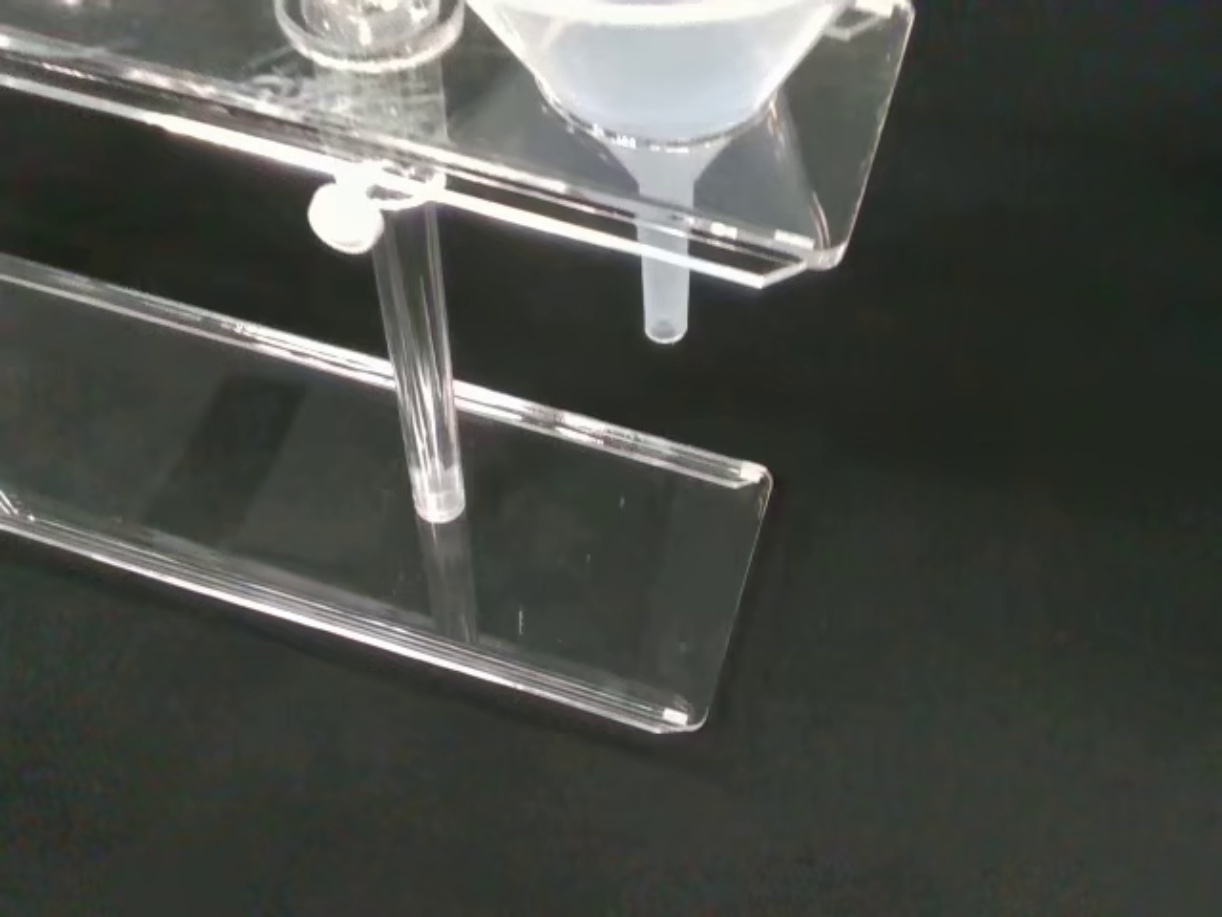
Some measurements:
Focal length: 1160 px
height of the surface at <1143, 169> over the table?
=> ~0.0 centimeters.
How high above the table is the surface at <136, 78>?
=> ~18.1 centimeters.
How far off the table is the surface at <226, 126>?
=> ~17.8 centimeters.
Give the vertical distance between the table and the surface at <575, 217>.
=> ~17.8 centimeters.
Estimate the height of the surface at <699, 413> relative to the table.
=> ~0.0 centimeters.
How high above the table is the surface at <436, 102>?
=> ~18.2 centimeters.
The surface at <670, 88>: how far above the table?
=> ~20.2 centimeters.
